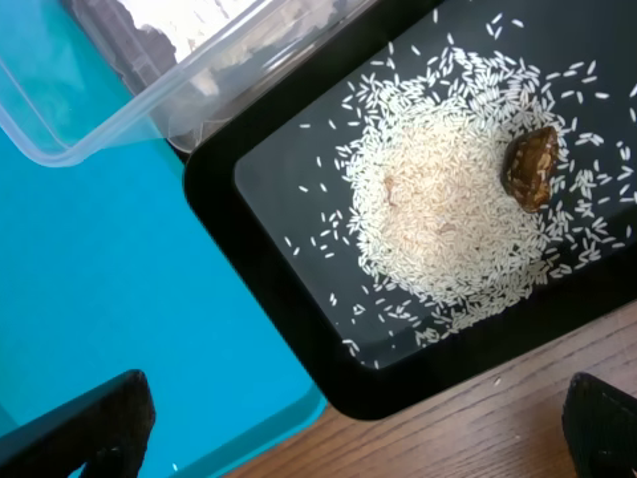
1. Could you work out how far sideways the hand has to go to line up with the black tray seen at (369, 392)?
Right by 8 mm
2. how far forward must the claw go to be level with the black tray seen at (369, 392)
a. 138 mm
b. 85 mm
a. 138 mm
